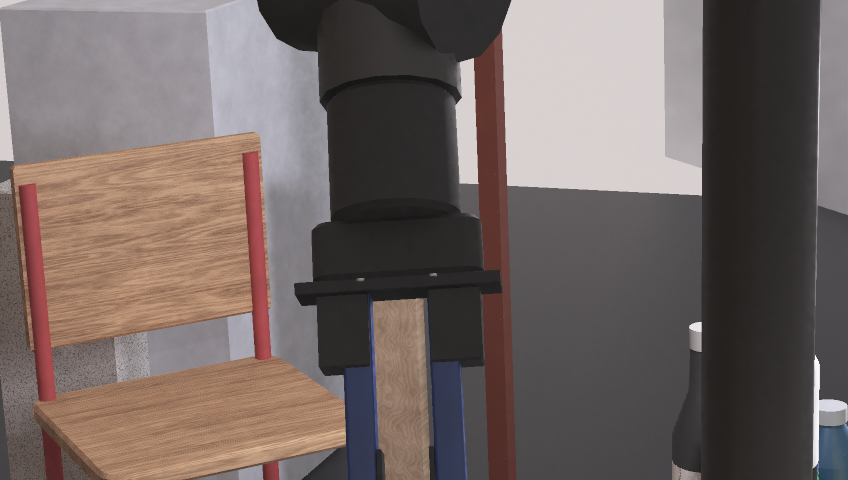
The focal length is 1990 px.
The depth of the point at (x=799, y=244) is 1.2 m.
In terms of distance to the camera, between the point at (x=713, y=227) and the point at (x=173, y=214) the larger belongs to the point at (x=173, y=214).
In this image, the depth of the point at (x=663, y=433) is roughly 4.3 m.
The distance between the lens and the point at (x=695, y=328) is 1.6 m.
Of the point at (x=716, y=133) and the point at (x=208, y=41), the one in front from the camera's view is the point at (x=716, y=133).
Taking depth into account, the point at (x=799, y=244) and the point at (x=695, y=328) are 0.5 m apart.
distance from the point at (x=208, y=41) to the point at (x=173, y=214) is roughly 0.5 m
